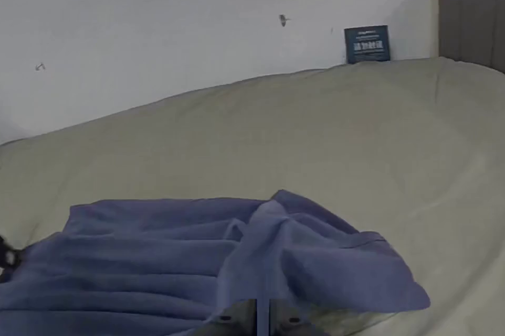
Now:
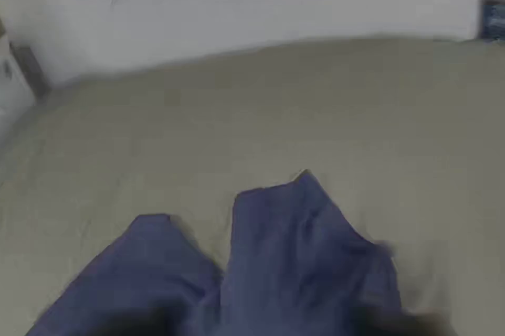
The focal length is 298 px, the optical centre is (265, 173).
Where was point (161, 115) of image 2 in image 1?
[85, 156]
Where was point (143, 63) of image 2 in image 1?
[66, 123]
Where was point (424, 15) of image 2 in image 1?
[295, 54]
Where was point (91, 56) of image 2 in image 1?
[20, 120]
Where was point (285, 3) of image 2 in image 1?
[181, 61]
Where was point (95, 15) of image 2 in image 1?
[23, 82]
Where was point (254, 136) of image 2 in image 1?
[155, 156]
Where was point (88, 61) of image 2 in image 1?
[17, 124]
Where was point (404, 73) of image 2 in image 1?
[272, 98]
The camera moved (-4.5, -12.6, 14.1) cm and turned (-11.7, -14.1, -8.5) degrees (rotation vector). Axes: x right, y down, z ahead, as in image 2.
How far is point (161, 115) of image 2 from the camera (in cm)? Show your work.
In image 1: (85, 156)
Lens distortion: too large to triangulate
Estimated depth: about 61.7 cm
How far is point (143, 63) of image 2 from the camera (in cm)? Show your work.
In image 1: (66, 123)
Lens distortion: too large to triangulate
Estimated depth: about 103.0 cm
